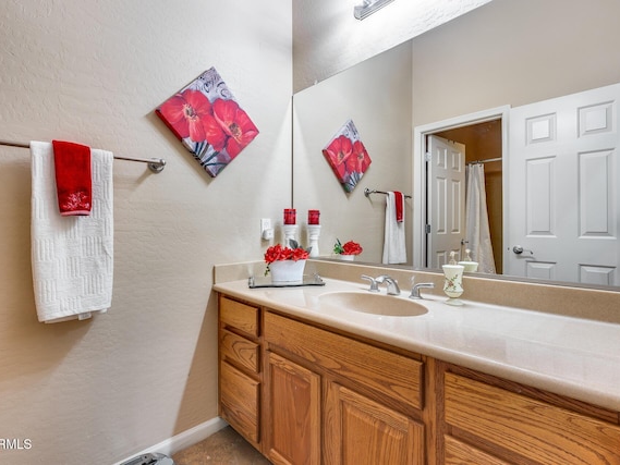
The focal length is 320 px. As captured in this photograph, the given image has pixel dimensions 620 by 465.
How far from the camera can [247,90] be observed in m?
1.78

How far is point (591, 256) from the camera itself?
1.07 meters

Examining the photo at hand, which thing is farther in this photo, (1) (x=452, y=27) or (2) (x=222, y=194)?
(2) (x=222, y=194)

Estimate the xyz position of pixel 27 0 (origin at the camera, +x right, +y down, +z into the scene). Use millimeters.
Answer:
(-1025, -842, 1138)

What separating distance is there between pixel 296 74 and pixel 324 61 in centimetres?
21

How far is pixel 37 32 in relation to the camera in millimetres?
1156

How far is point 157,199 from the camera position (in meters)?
1.46

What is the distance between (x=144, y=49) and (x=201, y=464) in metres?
1.91

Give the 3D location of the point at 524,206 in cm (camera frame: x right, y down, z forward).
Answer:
(78, -10, 118)

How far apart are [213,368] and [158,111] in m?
1.30

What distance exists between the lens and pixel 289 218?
6.20ft

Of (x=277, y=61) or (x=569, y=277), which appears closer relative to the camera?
(x=569, y=277)

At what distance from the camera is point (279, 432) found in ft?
4.28

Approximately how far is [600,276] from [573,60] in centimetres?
71

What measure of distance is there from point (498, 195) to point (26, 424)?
6.48ft

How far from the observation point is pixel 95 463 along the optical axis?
1.31m

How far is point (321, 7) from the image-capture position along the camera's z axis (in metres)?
1.87

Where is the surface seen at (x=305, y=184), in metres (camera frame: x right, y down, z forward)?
(-0.03, -0.30, 1.99)

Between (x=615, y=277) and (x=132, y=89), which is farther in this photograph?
(x=132, y=89)

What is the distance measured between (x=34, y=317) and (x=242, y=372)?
86 centimetres

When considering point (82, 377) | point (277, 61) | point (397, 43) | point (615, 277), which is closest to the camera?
point (615, 277)

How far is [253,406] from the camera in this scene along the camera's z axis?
1.43m

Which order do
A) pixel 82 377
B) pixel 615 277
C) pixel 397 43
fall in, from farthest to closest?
pixel 397 43
pixel 82 377
pixel 615 277
